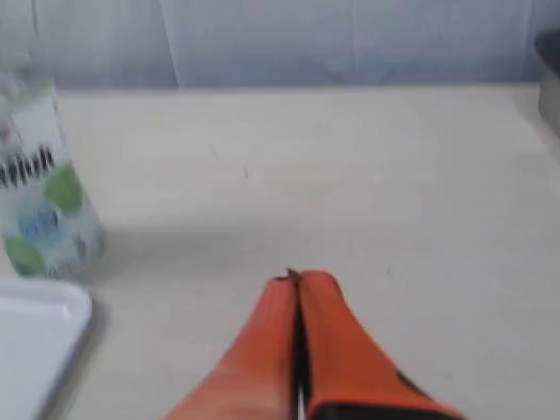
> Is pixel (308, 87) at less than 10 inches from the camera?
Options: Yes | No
No
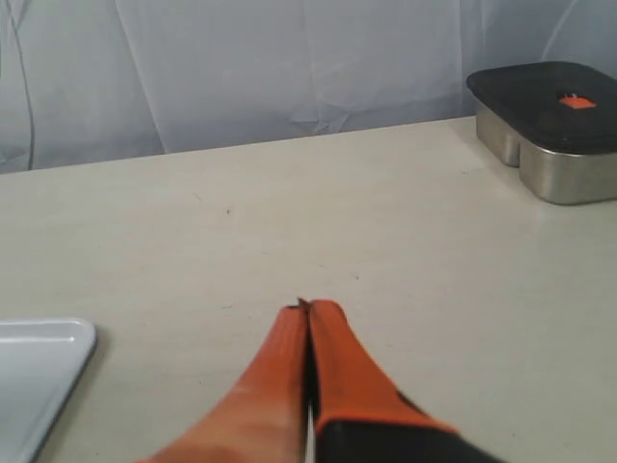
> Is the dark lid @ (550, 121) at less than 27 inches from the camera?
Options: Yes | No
Yes
